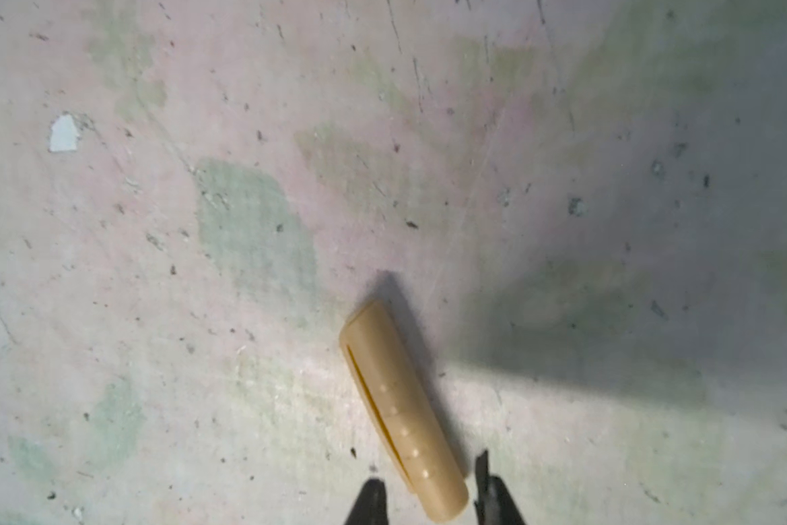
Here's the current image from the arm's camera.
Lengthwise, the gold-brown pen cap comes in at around 0.061 m.
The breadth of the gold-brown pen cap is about 0.017 m.
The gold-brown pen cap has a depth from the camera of 0.124 m.
